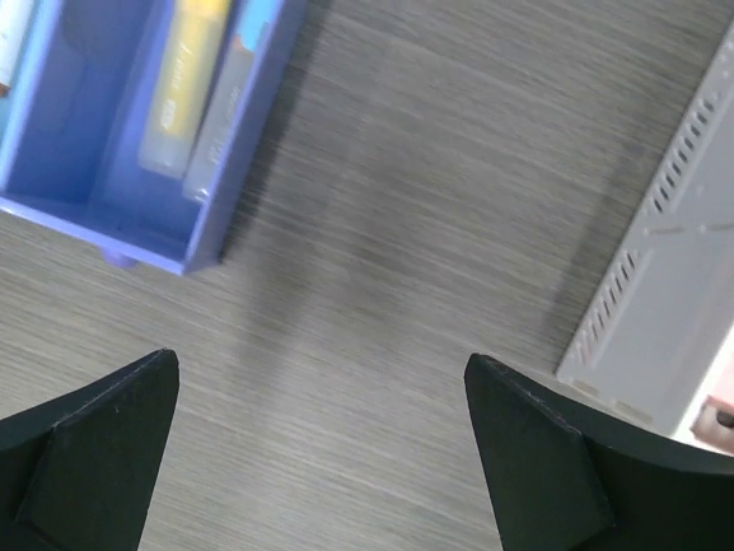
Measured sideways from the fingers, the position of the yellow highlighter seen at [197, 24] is 0.058 m left.
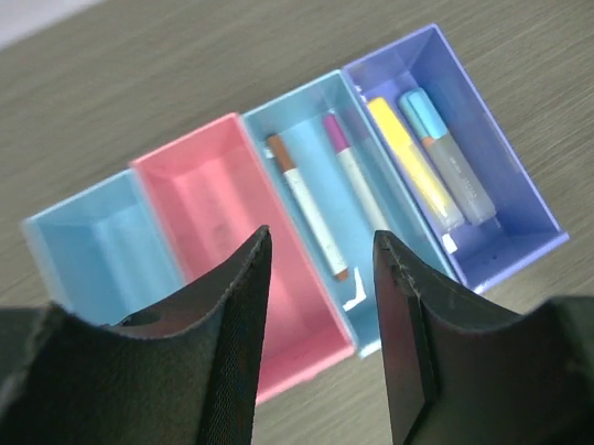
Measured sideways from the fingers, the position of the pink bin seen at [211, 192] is 0.093 m left.
